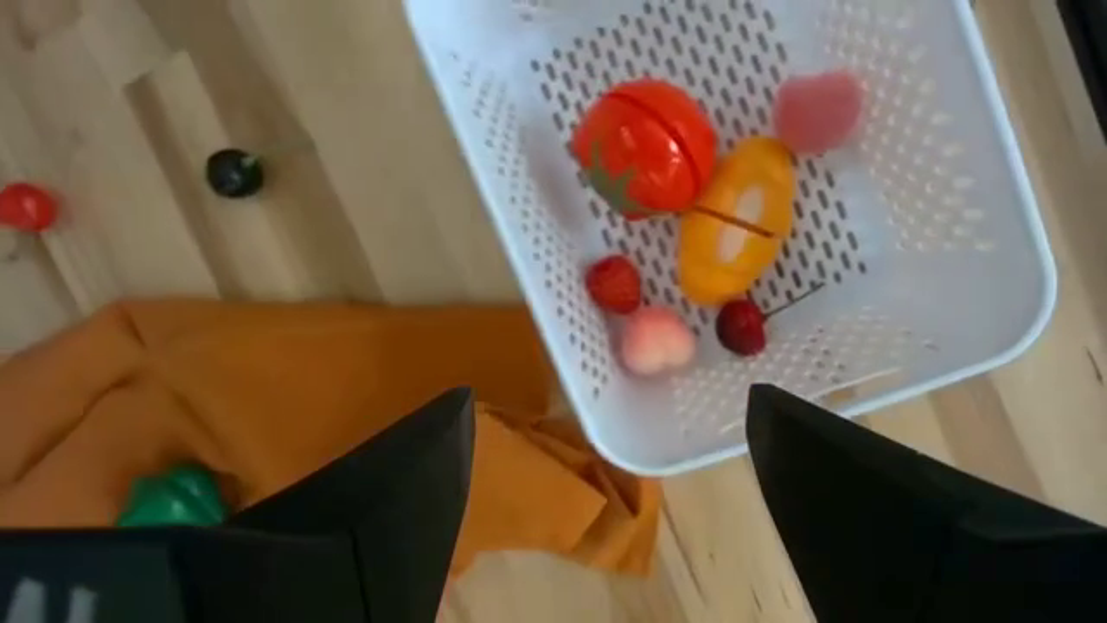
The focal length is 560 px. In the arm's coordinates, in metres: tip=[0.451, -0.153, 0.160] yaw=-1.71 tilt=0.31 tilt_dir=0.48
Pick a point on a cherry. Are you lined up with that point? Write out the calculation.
Cherry: pixel (741, 326)
Spot straight below the gripper: (649, 322)
Gap right in the image ≈ 0.039 m
Gap up in the image ≈ -0.002 m
Image right, in the arm's axes = (cos(yaw), sin(yaw)) = (cos(-1.71), sin(-1.71)) = (-0.139, -0.990)
Image up, in the arm's axes = (-sin(yaw), cos(yaw)) = (0.990, -0.139)
Move = gap right × image right + gap up × image up = 0.039 × (-0.139, -0.990) + (-0.002) × (0.990, -0.139) = (-0.007, -0.038) m
New position = tip + move = (0.451, -0.153) + (-0.007, -0.038) = (0.444, -0.191) m
Length of the move = √((-0.007)² + (-0.038)²) = 0.039 m
Lined up (within 0.02 m)? 0.039 ≥ 0.02, so no
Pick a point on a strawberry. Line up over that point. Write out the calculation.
Strawberry: pixel (613, 282)
Spot straight below the gripper: (649, 322)
Gap right in the image ≈ -0.017 m
Gap up in the image ≈ 0.017 m
Image right, in the arm's axes = (cos(yaw), sin(yaw)) = (cos(-1.71), sin(-1.71)) = (-0.139, -0.990)
Image up, in the arm's axes = (-sin(yaw), cos(yaw)) = (0.990, -0.139)
Move = gap right × image right + gap up × image up = -0.017 × (-0.139, -0.990) + 0.017 × (0.990, -0.139) = (0.019, 0.014) m
New position = tip + move = (0.451, -0.153) + (0.019, 0.014) = (0.470, -0.139) m
Length of the move = √(0.019² + 0.014²) = 0.024 m
Lined up already (within 0.02 m)? 0.024 ≥ 0.02, so no
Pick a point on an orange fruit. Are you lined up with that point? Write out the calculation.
Orange fruit: pixel (735, 218)
Spot straight below the gripper: (649, 322)
Gap right in the image ≈ 0.032 m
Gap up in the image ≈ 0.043 m
Image right, in the arm's axes = (cos(yaw), sin(yaw)) = (cos(-1.71), sin(-1.71)) = (-0.139, -0.990)
Image up, in the arm's axes = (-sin(yaw), cos(yaw)) = (0.990, -0.139)
Move = gap right × image right + gap up × image up = 0.032 × (-0.139, -0.990) + 0.043 × (0.990, -0.139) = (0.038, -0.038) m
New position = tip + move = (0.451, -0.153) + (0.038, -0.038) = (0.489, -0.191) m
Length of the move = √(0.038² + (-0.038)²) = 0.054 m
Lined up (within 0.02 m)? 0.054 ≥ 0.02, so no
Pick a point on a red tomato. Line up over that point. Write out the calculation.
Red tomato: pixel (644, 147)
Spot straight below the gripper: (649, 322)
Gap right in the image ≈ -0.003 m
Gap up in the image ≈ 0.068 m
Image right, in the arm's axes = (cos(yaw), sin(yaw)) = (cos(-1.71), sin(-1.71)) = (-0.139, -0.990)
Image up, in the arm's axes = (-sin(yaw), cos(yaw)) = (0.990, -0.139)
Move = gap right × image right + gap up × image up = -0.003 × (-0.139, -0.990) + 0.068 × (0.990, -0.139) = (0.068, -0.006) m
New position = tip + move = (0.451, -0.153) + (0.068, -0.006) = (0.519, -0.159) m
Length of the move = √(0.068² + (-0.006)²) = 0.068 m
Lined up already (within 0.02 m)? 0.068 ≥ 0.02, so no
